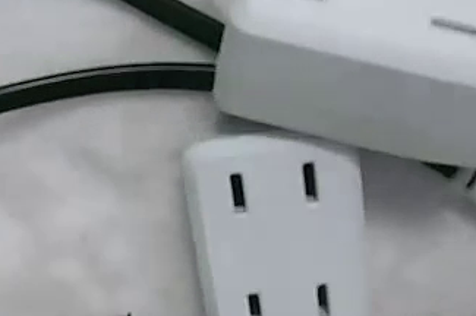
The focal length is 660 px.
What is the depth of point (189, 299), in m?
0.13
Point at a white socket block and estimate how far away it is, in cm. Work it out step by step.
Position in the image: (268, 220)
Endpoints: (198, 275), (363, 263)
Size in the image = sqrt((363 - 198)^2 + (275 - 263)^2) = 165 px
Physical size ≈ 2.7 cm
Depth = focal length * physical size / size in the image = 660 * 2.7 / 165 = 10.8 cm
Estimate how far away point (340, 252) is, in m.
0.11
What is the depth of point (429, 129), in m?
0.09
